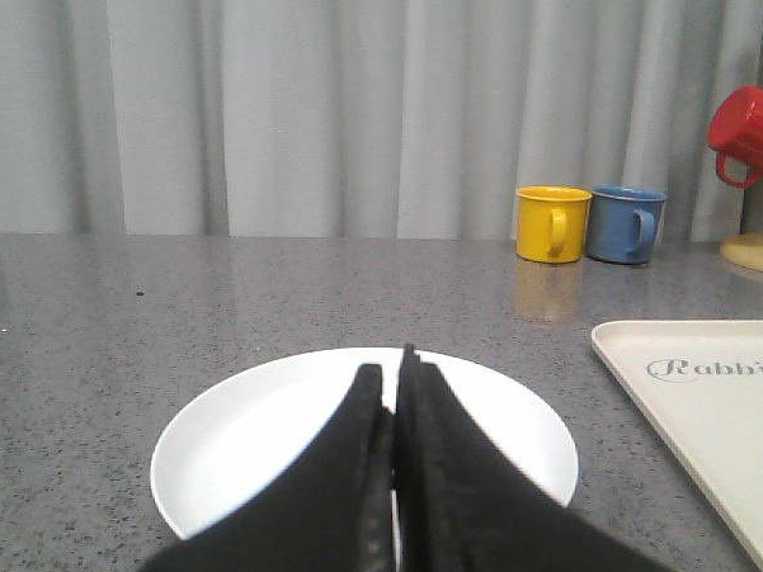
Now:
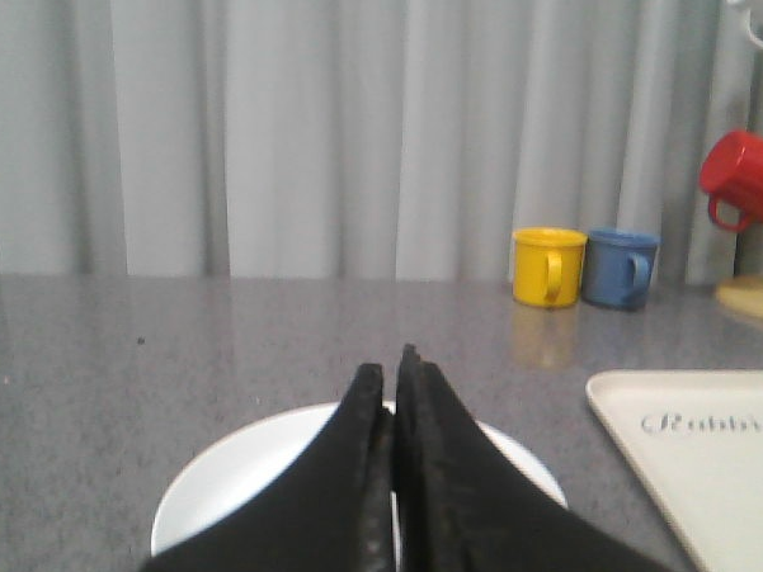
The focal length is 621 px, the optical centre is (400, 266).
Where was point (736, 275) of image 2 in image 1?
[743, 233]
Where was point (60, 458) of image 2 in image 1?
[58, 400]
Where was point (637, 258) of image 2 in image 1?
[643, 213]
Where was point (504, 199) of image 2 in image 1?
[508, 157]
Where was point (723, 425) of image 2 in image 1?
[729, 371]
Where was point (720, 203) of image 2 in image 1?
[728, 160]
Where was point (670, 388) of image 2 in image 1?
[676, 336]
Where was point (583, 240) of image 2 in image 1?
[587, 196]
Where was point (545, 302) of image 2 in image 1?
[548, 257]
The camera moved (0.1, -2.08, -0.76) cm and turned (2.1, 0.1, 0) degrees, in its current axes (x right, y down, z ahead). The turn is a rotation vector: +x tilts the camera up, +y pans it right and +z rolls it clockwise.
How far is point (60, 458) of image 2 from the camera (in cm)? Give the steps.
Match in image 1: (58, 400)
Lens distortion: small
With the camera's turn undone = (58, 400) rotated by (-2.1, -0.1, 0) degrees = (54, 424)
Parallax in y = 424 - 458 = -34 px
Pixels from centre = 424 - 266 = 158 px
Depth = (focal length * move down - pixels from centre * move ahead) / parallax = (621 * (-2.08) - 158 * (-0.76)) / (-34) = (-1291.68 - (-120.08)) / (-34) = -1171.6 / (-34) = 34.5 cm
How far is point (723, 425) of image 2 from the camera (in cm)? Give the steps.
Match in image 1: (729, 371)
Lens distortion: small
With the camera's turn undone = (729, 371) rotated by (-2.1, -0.1, 0) degrees = (730, 394)
Parallax in y = 394 - 425 = -31 px
Pixels from centre = 394 - 266 = 128 px
Depth = (focal length * move down - pixels from centre * move ahead) / parallax = (621 * (-2.08) - 128 * (-0.76)) / (-31) = (-1291.68 - (-97.28)) / (-31) = -1194.4 / (-31) = 38.5 cm
